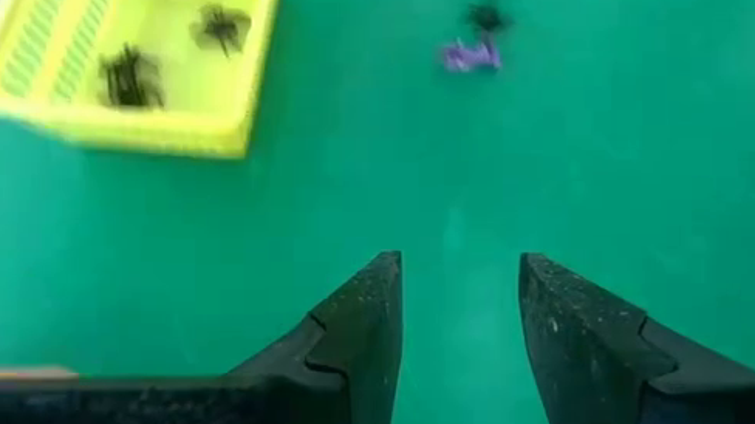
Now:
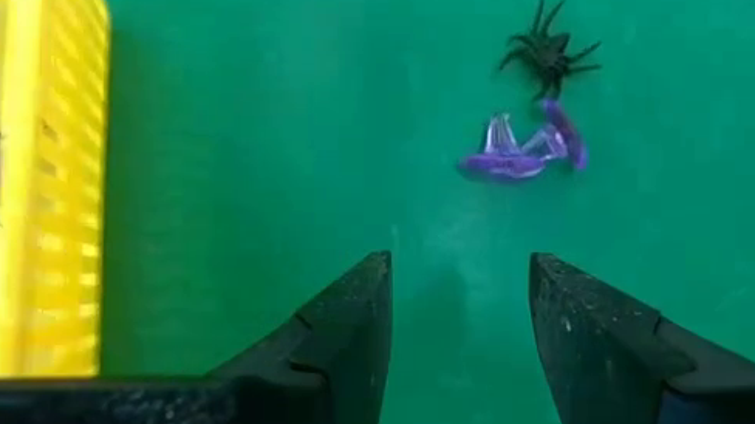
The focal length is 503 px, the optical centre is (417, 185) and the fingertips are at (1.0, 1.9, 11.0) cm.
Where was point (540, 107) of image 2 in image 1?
[478, 34]
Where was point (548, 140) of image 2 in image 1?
[480, 50]
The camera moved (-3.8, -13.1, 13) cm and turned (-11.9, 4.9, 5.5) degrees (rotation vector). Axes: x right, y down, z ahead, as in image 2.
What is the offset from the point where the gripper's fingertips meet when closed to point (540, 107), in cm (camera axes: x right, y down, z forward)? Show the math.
Same point in image 1: (478, 34)
Lens distortion: small
Without the rotation = (478, 34) rotated by (11.9, -4.9, -5.5) degrees = (417, -92)
Disparity in y = -92 − 107 = -199 px
Pixels from centre = -92 − 185 = -277 px
Depth = (focal length × move down − pixels from centre × move ahead) / disparity = (503 × (-13.1) − (-277) × 13) / (-199) = (-6589.3 − (-3601)) / (-199) = -2988.3 / (-199) = 15.0 cm
Right of the camera = (x − centre x) × depth / focal length = (540 − 417) × 15.0 / 503 = 3.7 cm
Down from the camera = (y − centre y) × depth / focal length = (107 − 185) × 15.0 / 503 = -2.3 cm
Offset = (right, down, depth) − fingertips = (3.7, -2.3, 15.0) − (1.0, 1.9, 11.0) = (2.7, -4.2, 4.0) cm
Would closing now pinch that exact spot? no
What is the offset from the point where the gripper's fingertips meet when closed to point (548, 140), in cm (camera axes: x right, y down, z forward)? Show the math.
Same point in image 1: (480, 50)
Lens distortion: small
Without the rotation = (480, 50) rotated by (11.9, -4.9, -5.5) degrees = (421, -73)
Disparity in y = -73 − 140 = -213 px
Pixels from centre = -73 − 185 = -258 px
Depth = (focal length × move down − pixels from centre × move ahead) / disparity = (503 × (-13.1) − (-258) × 13) / (-213) = (-6589.3 − (-3354)) / (-213) = -3235.3 / (-213) = 15.2 cm
Right of the camera = (x − centre x) × depth / focal length = (548 − 417) × 15.2 / 503 = 4.0 cm
Down from the camera = (y − centre y) × depth / focal length = (140 − 185) × 15.2 / 503 = -1.4 cm
Offset = (right, down, depth) − fingertips = (4.0, -1.4, 15.2) − (1.0, 1.9, 11.0) = (3.0, -3.3, 4.2) cm
Would closing now pinch that exact spot? no
